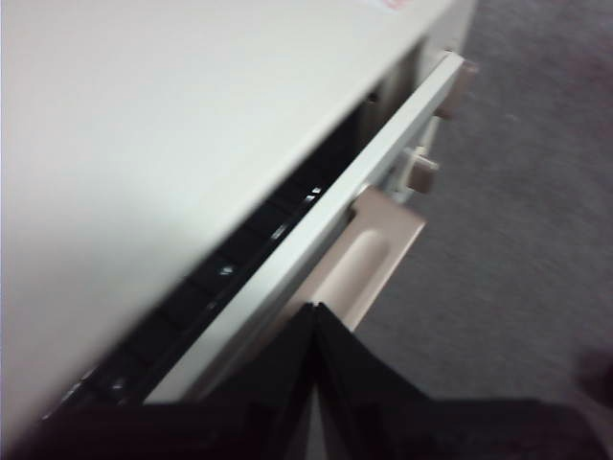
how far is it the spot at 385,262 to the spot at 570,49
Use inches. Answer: approx 20.0 in
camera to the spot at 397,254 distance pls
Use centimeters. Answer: 14.5 cm.
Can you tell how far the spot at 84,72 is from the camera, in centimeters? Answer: Looks like 17.8 cm.
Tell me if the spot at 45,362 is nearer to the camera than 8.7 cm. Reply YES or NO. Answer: NO.
